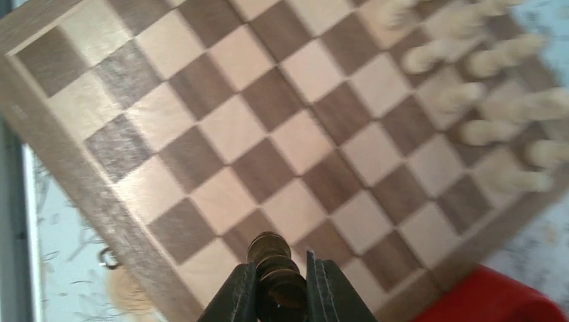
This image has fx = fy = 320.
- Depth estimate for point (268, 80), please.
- 7.6 inches
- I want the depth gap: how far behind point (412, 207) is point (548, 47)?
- 1.4 inches
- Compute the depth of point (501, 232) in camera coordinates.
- 8.1 inches
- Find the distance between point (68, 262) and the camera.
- 8.1 inches
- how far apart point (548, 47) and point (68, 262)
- 14.4 inches
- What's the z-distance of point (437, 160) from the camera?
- 8.0 inches
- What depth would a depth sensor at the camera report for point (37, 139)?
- 7.2 inches
